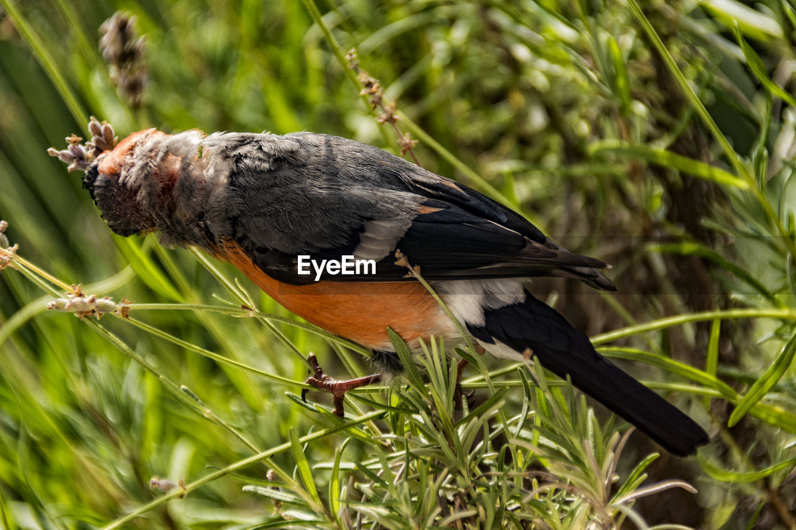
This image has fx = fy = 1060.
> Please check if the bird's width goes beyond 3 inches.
No.
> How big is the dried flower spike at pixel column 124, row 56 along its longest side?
About 0.9 inches.
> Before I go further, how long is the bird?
About 6.6 inches.
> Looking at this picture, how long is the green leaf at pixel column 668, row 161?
About 1.7 inches.
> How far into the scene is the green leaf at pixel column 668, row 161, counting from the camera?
About 10.9 inches.
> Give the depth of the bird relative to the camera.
About 9.6 inches.
